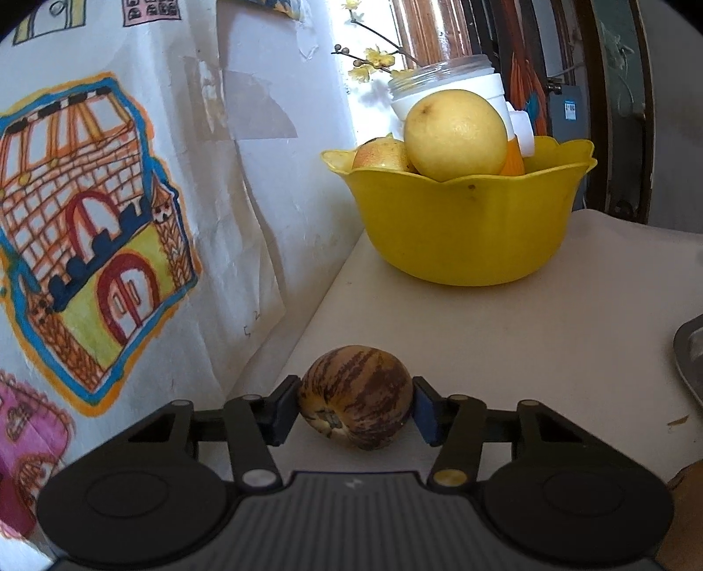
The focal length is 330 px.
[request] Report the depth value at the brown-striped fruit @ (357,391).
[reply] roughly 124 millimeters
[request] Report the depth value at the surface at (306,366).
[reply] roughly 195 millimeters
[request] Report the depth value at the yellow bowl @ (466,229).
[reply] roughly 177 millimeters
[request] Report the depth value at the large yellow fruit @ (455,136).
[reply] roughly 132 millimeters
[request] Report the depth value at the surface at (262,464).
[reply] roughly 66 millimeters
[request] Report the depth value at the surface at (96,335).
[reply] roughly 80 millimeters
